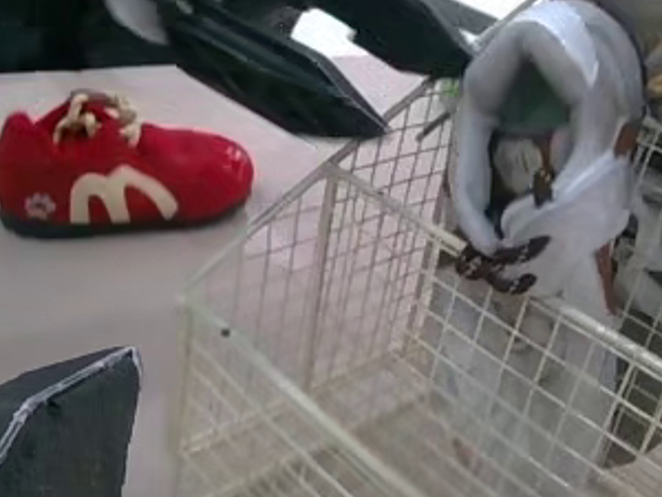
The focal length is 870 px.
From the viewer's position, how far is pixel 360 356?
0.441m

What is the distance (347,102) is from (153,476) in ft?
0.592

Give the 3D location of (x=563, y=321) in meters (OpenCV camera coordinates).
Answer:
(0.066, 0.021, 0.242)

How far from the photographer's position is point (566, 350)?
264mm

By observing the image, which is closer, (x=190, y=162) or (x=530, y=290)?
(x=530, y=290)

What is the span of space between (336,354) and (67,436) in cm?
35.9

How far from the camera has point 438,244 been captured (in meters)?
0.272

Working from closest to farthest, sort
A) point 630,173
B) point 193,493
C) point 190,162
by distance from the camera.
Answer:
point 630,173 < point 193,493 < point 190,162

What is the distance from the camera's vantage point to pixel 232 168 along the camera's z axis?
517 mm

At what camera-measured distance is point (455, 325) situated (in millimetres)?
286

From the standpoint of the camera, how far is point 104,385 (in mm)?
93

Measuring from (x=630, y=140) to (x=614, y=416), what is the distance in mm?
102

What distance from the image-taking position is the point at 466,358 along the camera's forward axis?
0.291 meters

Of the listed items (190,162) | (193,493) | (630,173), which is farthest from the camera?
(190,162)

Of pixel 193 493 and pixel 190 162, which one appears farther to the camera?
pixel 190 162

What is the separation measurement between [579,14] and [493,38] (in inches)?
0.98

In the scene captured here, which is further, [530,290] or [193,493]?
[193,493]

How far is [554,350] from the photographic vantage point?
0.267 metres

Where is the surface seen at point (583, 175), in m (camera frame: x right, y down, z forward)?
(0.068, -0.020, 0.231)

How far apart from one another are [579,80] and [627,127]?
0.021 meters

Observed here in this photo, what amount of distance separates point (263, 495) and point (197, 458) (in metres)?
0.033

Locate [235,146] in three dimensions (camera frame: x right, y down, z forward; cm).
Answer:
(-5.8, -6.1, 53.0)

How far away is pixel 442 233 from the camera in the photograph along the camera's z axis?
10.45 inches
